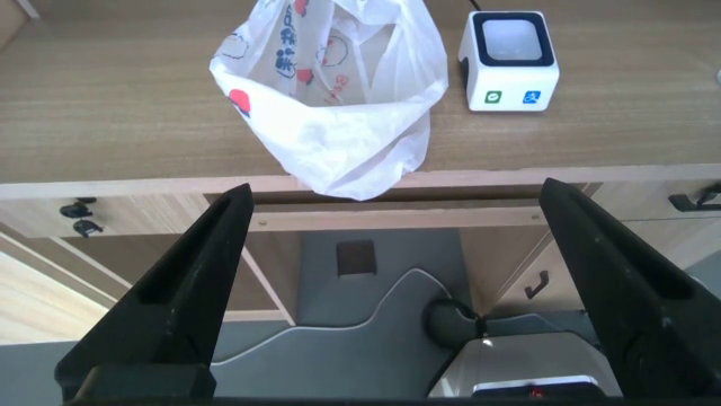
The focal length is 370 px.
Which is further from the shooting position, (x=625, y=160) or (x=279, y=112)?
(x=625, y=160)

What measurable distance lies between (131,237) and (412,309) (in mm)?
718

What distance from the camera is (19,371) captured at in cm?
109.2

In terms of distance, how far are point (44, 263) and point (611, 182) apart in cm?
88.4

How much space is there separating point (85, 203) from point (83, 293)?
39.0 cm

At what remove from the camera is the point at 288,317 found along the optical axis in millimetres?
973

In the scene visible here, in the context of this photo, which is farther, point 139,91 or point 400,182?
point 139,91

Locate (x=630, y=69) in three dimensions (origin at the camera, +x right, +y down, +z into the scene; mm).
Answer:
(370, -198, 505)

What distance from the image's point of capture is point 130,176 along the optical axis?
1.349ft

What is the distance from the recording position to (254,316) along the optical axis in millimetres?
1009

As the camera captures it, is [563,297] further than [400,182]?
Yes

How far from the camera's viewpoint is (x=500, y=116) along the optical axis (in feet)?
1.50

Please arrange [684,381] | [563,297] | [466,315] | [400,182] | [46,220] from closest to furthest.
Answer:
[684,381], [400,182], [46,220], [563,297], [466,315]

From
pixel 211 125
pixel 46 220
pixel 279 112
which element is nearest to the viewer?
pixel 279 112

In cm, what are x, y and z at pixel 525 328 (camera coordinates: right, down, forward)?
(46.2, 32.3, 103.9)

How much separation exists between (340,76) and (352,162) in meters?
0.18

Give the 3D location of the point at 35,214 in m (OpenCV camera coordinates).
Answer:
(-0.420, 0.001, 0.478)

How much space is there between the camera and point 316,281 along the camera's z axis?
109.4 centimetres

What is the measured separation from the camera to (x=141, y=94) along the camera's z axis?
485mm

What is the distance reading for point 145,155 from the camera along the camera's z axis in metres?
0.43

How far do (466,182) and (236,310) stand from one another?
2.516 ft

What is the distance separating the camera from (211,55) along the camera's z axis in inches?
20.75

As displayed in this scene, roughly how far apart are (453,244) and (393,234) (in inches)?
7.33
